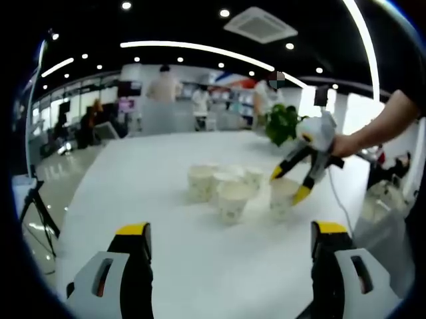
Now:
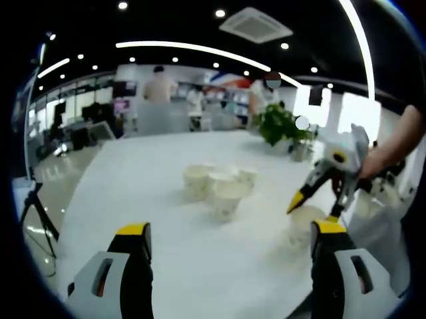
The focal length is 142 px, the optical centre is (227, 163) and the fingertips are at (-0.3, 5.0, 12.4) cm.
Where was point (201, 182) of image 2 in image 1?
[205, 182]
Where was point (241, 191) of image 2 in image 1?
[246, 192]
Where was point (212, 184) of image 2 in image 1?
[216, 185]
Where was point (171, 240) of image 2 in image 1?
[173, 241]
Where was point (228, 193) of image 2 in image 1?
[233, 194]
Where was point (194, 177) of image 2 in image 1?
[199, 178]
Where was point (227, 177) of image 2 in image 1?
[232, 177]
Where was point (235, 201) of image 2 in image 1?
[240, 203]
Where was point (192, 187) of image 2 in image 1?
[197, 188]
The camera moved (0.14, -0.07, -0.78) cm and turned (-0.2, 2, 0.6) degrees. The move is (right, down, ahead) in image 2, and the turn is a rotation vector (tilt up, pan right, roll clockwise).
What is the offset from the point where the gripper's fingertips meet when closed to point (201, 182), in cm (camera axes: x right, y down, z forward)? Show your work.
In image 1: (205, 182)
Lens distortion: small
Without the rotation = (205, 182) rotated by (0.2, -2, -0.6) degrees = (200, 182)
Shift in x = 200 - 201 = -1 px, too small to triangulate
Depth ~ 35.3 cm
Right of the camera ~ -6.7 cm
Down from the camera ~ 4.8 cm
From the fingertips = (right, down, depth) - fingertips = (-6.7, 4.8, 35.3) - (-0.3, 5.0, 12.4) = (-6.4, -0.2, 22.9) cm
Between the fingers? no
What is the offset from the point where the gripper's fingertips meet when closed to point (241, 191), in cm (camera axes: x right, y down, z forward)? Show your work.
In image 1: (246, 192)
Lens distortion: small
Without the rotation = (246, 192) rotated by (0.2, -2, -0.6) degrees = (241, 191)
Shift in x = 241 - 241 = 0 px, too small to triangulate
Depth ~ 31.6 cm
Right of the camera = (x - centre x) * depth / focal length = (241 - 227) * 31.6 / 142 = 3.1 cm
Down from the camera = (y - centre y) * depth / focal length = (191 - 163) * 31.6 / 142 = 6.2 cm
From the fingertips = (right, down, depth) - fingertips = (3.1, 6.2, 31.6) - (-0.3, 5.0, 12.4) = (3.4, 1.2, 19.2) cm
Between the fingers? no
